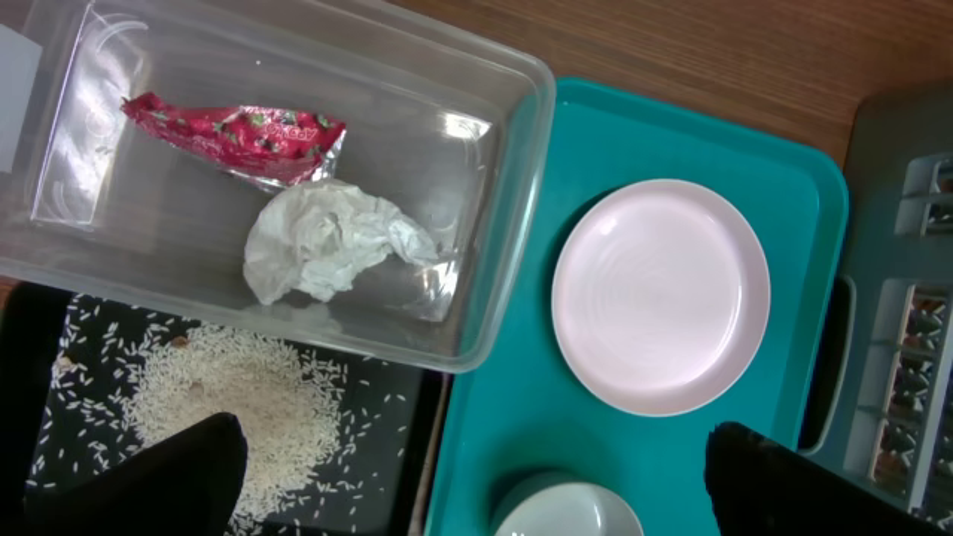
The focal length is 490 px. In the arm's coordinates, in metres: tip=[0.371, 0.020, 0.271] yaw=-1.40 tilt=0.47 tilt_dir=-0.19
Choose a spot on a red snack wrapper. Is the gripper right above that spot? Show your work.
Red snack wrapper: at (273, 143)
Going straight down, the gripper lands at: (410, 307)
Error right in the picture ≈ -0.096 m
Error up in the picture ≈ 0.114 m
Picture right, in the arm's axes = (cos(yaw), sin(yaw)) = (cos(-1.40), sin(-1.40)) = (0.170, -0.985)
Picture up, in the arm's axes = (-sin(yaw), cos(yaw)) = (0.985, 0.170)
Move = error right × picture right + error up × picture up = -0.096 × (0.170, -0.985) + 0.114 × (0.985, 0.170) = (0.096, 0.114) m
Goal = tip + move = (0.371, 0.020) + (0.096, 0.114) = (0.467, 0.134) m
Length of the move = √(0.096² + 0.114²) = 0.149 m
Lined up (within 0.02 m)? 0.149 ≥ 0.02, so no
